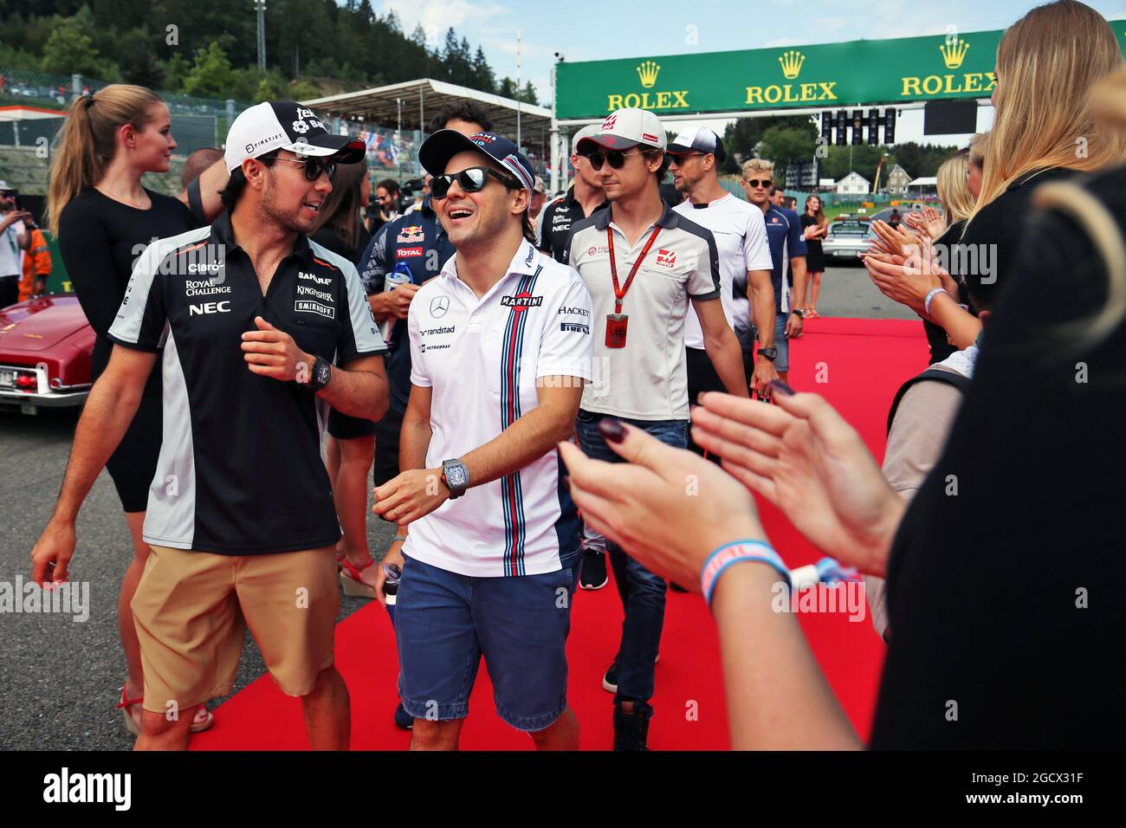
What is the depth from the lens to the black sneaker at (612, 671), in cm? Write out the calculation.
Edges: (604, 690), (658, 654)
Real size parallel to the image plane ~ 28.1 cm
Size in the image = sqrt((658 - 604)**2 + (690 - 654)**2) = 65 px
Focal length ~ 840 px
Depth = focal length * real size / size in the image = 840 * 28.1 / 65 = 363.1 cm
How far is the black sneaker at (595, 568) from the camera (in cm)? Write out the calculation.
Edges: (593, 550), (593, 591)
Real size parallel to the image plane ~ 22.8 cm
Size in the image = 591 - 550 = 41 px
Depth = focal length * real size / size in the image = 840 * 22.8 / 41 = 467.1 cm
